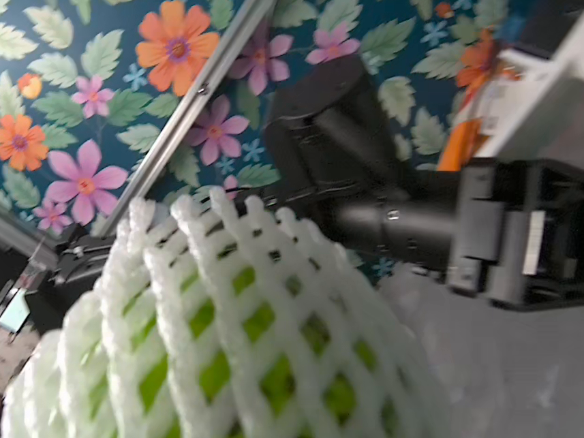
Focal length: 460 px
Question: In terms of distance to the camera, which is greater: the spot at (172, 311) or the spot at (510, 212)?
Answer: the spot at (510, 212)

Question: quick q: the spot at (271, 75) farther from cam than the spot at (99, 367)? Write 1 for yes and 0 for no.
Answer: 1

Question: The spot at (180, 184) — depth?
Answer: 74.4 cm

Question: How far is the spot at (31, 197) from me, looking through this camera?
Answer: 70.8 cm

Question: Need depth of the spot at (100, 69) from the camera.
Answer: 63.9 cm

